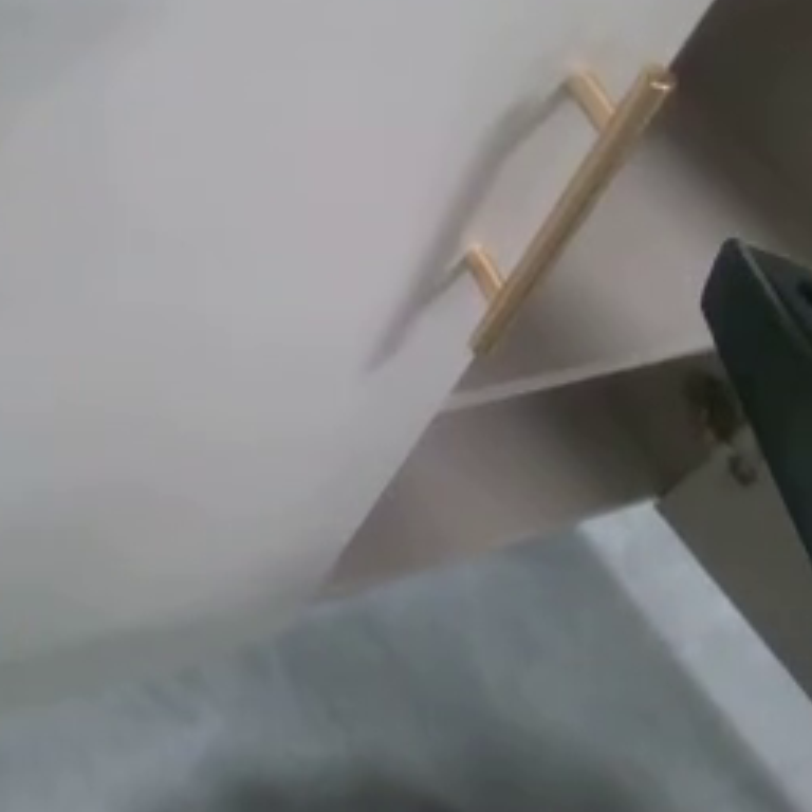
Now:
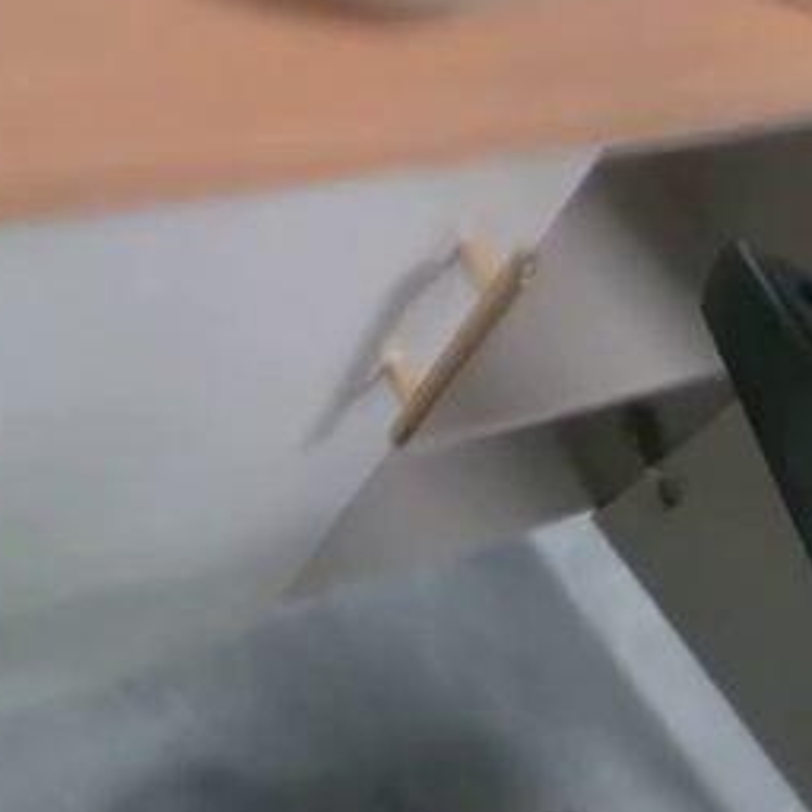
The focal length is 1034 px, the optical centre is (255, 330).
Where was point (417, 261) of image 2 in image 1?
[523, 89]
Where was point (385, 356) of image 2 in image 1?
[467, 243]
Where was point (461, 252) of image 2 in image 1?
[570, 87]
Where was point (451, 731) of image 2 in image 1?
[508, 741]
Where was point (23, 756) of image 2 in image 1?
[38, 769]
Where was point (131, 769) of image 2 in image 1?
[158, 783]
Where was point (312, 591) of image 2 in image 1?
[356, 581]
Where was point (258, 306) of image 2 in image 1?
[336, 127]
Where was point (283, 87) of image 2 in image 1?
out of view
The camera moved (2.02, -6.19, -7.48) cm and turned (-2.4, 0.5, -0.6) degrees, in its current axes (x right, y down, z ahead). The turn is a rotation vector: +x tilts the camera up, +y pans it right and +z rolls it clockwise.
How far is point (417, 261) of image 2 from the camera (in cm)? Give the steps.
Same point in image 1: (523, 89)
Lens distortion: small
Corrected for the turn = (523, 89) rotated by (2.4, -0.5, 0.6) degrees = (519, 46)
Shift in y = 46 − 261 = -215 px
Pixels from centre = 46 − 330 = -284 px
Depth = (focal length × move down − pixels from centre × move ahead) ÷ shift = (1034 × (-6.19) − (-284) × (-7.48)) ÷ (-215) = (-6400.46 − 2124.32) ÷ (-215) = -8524.78 ÷ (-215) = 39.7 cm
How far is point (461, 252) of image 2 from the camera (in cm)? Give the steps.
Same point in image 1: (570, 87)
Lens distortion: small
Corrected for the turn = (570, 87) rotated by (2.4, -0.5, 0.6) degrees = (566, 45)
Shift in y = 45 − 252 = -207 px
Pixels from centre = 45 − 330 = -285 px
Depth = (focal length × move down − pixels from centre × move ahead) ÷ shift = (1034 × (-6.19) − (-285) × (-7.48)) ÷ (-207) = (-6400.46 − 2131.8) ÷ (-207) = -8532.26 ÷ (-207) = 41.2 cm
